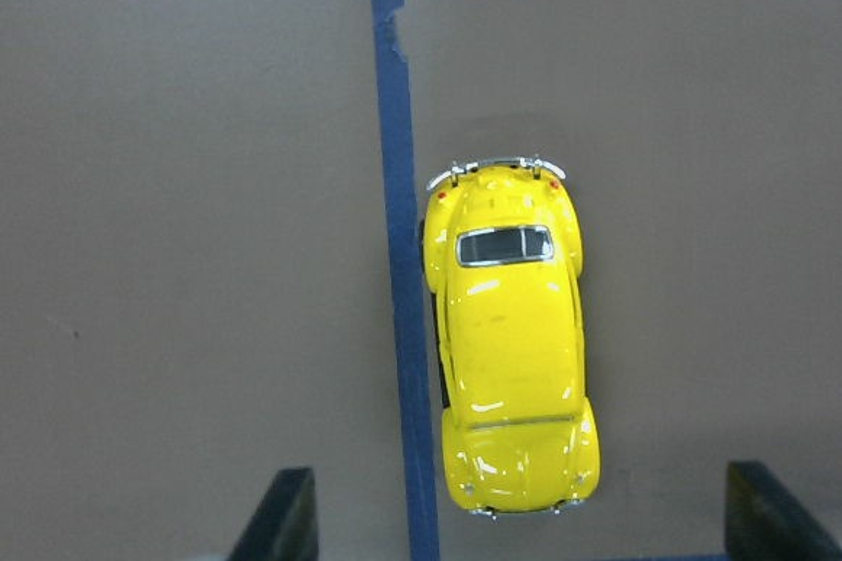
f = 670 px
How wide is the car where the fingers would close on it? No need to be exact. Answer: 42 millimetres
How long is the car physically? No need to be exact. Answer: 107 millimetres
